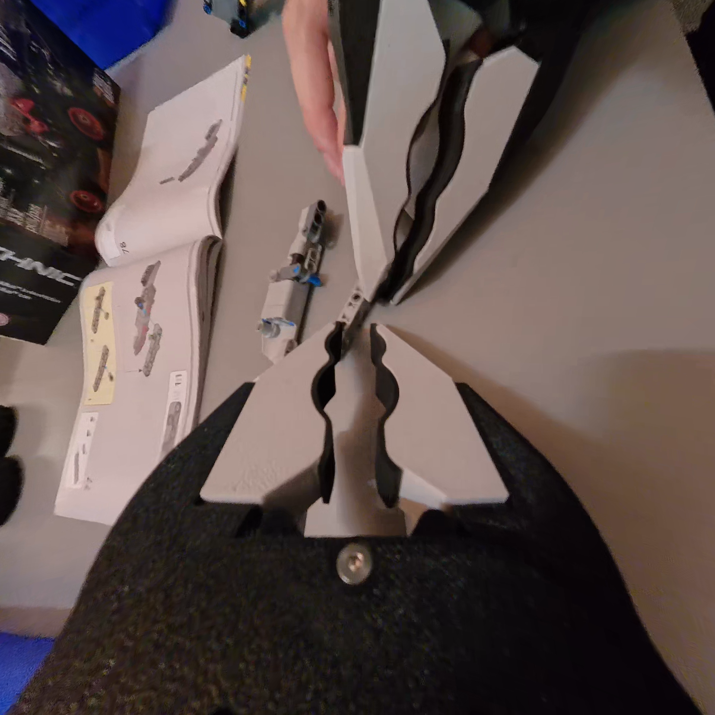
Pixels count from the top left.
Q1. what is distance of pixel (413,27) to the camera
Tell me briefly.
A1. Estimated at 9.2 centimetres.

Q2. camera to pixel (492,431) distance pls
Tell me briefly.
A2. Somewhere near 8.0 centimetres.

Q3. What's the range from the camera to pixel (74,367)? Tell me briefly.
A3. 25.5 centimetres, roughly.

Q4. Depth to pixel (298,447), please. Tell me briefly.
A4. Estimated at 7.5 centimetres.

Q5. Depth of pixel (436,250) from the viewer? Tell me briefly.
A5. Looks like 13.6 centimetres.

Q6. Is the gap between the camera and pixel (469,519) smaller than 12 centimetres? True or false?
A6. true

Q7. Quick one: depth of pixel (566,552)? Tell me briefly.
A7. 5.5 centimetres from the camera.

